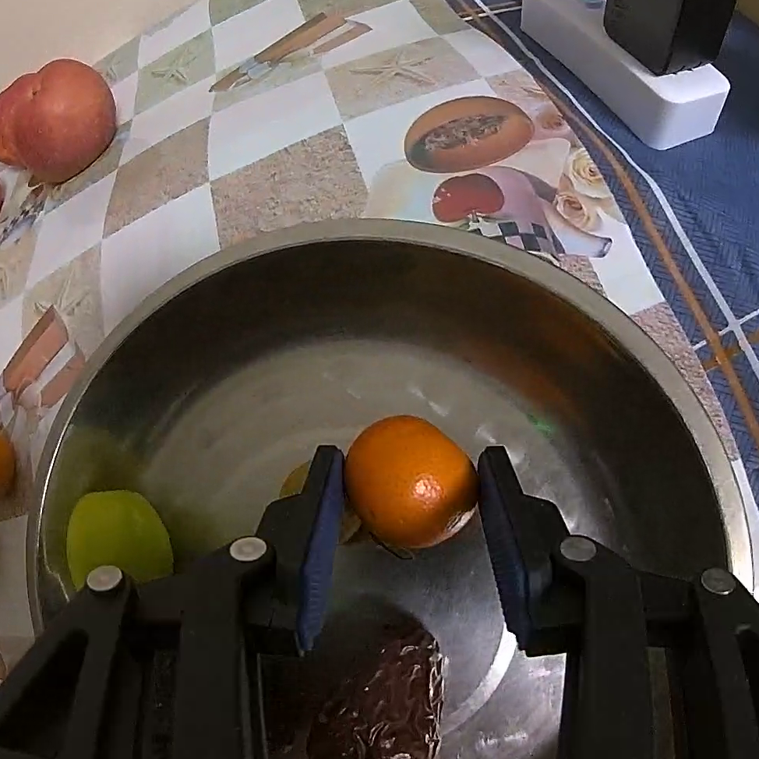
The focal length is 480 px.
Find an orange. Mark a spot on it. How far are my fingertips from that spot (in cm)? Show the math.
Where the fingertips would meet: at (410, 469), depth ≈ 12.9 cm
Orange: at (413, 481), depth ≈ 10.7 cm
Forward = object depth − fingertip depth = 10.7 − 12.9 = -2.2 cm
Right of the fingertips ≈ 0.1 cm
Down from the fingertips ≈ -0.3 cm
Distance = √(forward² + right² + down²) = √((-2.2)² + 0.1² + (-0.3)²) = 2.2 cm
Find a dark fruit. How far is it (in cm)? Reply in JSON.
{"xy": [382, 714], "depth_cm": 9.8}
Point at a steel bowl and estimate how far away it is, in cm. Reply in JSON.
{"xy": [269, 317], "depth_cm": 16.3}
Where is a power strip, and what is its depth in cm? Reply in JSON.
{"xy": [627, 60], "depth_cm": 16.6}
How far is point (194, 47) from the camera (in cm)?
27.7
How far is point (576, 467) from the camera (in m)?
0.137
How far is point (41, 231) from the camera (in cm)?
23.0
